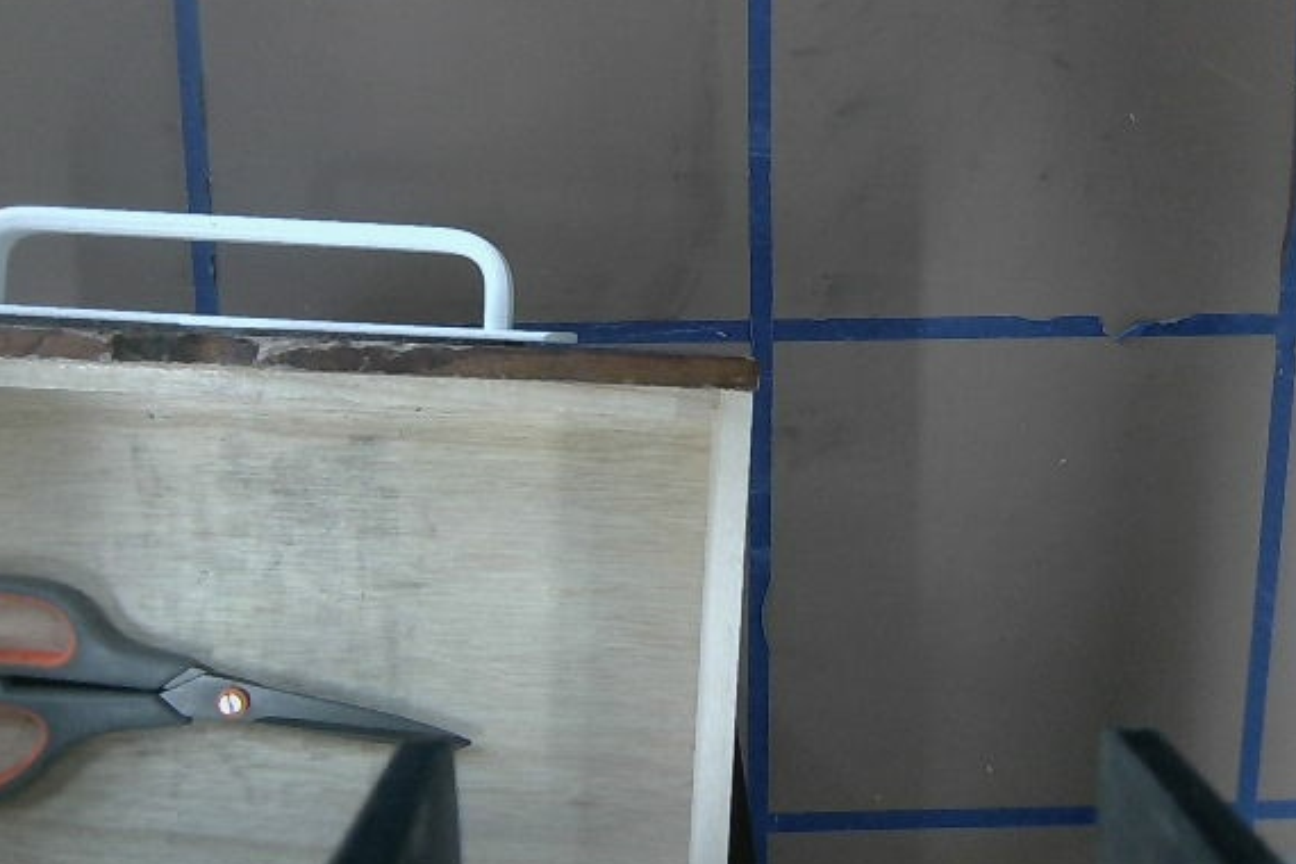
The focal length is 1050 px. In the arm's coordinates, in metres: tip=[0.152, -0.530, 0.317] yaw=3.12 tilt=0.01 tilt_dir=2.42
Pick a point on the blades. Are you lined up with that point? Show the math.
Blades: pixel (298, 708)
Going straight down, the gripper lands at: (726, 501)
Error right in the image ~ -0.145 m
Error up in the image ~ -0.072 m
Image right, in the arm's axes = (cos(yaw), sin(yaw)) = (cos(3.12), sin(3.12)) = (-1.000, 0.022)
Image up, in the arm's axes = (-sin(yaw), cos(yaw)) = (-0.022, -1.000)
Move = error right * image right + error up * image up = -0.145 * (-1.000, 0.022) + (-0.072) * (-0.022, -1.000) = (0.147, 0.069) m
Target = tip + move = (0.152, -0.530) + (0.147, 0.069) = (0.299, -0.461) m
Length of the move = sqrt(0.147**2 + 0.069**2) = 0.162 m
Lined up (within 0.02 m)? 0.162 >= 0.02, so no
